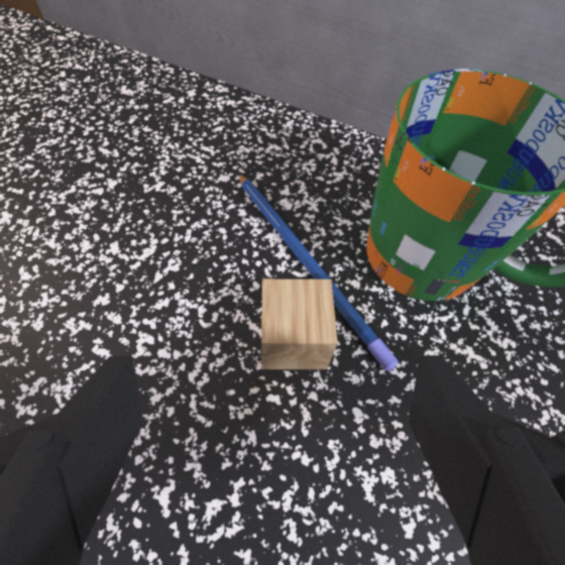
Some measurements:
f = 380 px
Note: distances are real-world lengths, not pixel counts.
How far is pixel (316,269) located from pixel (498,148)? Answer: 10.5 cm.
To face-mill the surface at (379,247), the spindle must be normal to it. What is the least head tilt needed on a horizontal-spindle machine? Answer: 7°.
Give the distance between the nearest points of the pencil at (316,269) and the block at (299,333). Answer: 0.6 cm.
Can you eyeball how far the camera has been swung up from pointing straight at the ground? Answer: 32°.
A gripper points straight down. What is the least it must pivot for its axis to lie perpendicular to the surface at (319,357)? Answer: 90°.
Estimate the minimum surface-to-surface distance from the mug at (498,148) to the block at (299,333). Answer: 3.4 cm.
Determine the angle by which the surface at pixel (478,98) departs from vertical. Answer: 2°.
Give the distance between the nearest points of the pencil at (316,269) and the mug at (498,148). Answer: 2.4 cm.
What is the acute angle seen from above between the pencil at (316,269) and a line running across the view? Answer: 58°.
